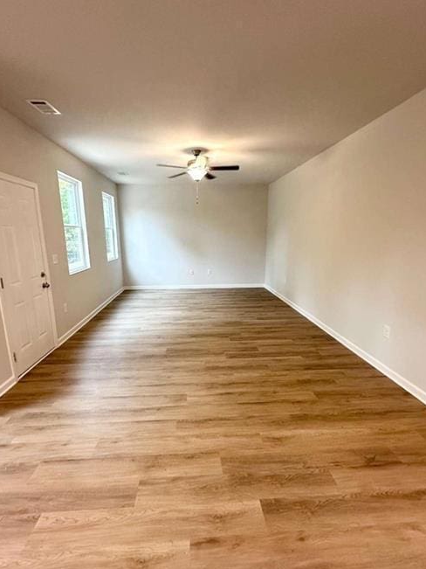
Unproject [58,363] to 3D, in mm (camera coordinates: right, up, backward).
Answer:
(-1780, -912, -3152)

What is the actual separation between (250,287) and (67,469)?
609 centimetres

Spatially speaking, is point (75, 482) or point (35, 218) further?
point (35, 218)

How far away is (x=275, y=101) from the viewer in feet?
8.54

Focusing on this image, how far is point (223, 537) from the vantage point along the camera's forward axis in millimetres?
1310

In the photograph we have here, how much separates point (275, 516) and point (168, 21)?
2.76 m

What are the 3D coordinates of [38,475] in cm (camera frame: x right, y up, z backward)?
(-107, -117, -166)

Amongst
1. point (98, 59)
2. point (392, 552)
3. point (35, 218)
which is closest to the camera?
point (392, 552)

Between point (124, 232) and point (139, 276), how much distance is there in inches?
44.8

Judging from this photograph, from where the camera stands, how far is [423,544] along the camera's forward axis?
130cm

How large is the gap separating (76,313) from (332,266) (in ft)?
12.7

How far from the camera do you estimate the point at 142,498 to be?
151cm

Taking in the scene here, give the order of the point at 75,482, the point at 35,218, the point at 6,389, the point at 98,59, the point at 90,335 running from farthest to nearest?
1. the point at 90,335
2. the point at 35,218
3. the point at 6,389
4. the point at 98,59
5. the point at 75,482

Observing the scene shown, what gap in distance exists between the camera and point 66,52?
1.87 metres

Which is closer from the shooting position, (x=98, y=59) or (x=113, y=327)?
(x=98, y=59)

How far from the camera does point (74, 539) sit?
1290 millimetres

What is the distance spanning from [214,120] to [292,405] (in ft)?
9.58

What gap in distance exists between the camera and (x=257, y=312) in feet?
17.0

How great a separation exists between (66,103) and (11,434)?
282 cm

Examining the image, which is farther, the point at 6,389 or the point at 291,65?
the point at 6,389

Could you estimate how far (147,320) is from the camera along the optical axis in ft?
15.4

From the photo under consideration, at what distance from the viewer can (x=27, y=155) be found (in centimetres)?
306

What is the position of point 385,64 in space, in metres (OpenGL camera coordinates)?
(1.22, 1.56, -2.06)
